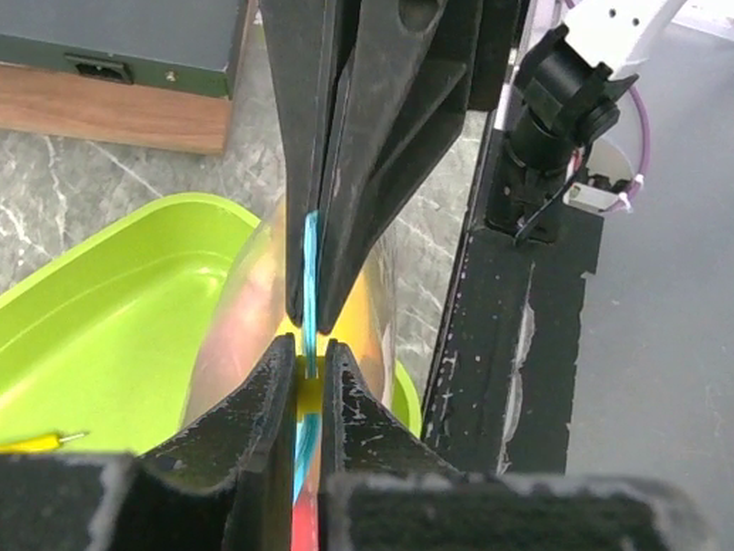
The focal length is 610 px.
Operator: is the camera less than 10 in away from the spot at (175, 279)
(Y/N)
Robot: N
Operator: depth of the spot at (110, 303)
(Unit: inches) Just the number.
Robot: 19.3
Operator: In this photo, does the spot at (611, 95) lie less than 48 in from the point the shot was taken from? (Y/N)
Robot: Y
Operator: Distance from camera: which is greater, the spot at (83, 121) or the spot at (9, 61)?
Robot: spot at (83, 121)
Operator: What's the range from the camera to the spot at (517, 273) in inches? Just the number.
Robot: 22.3
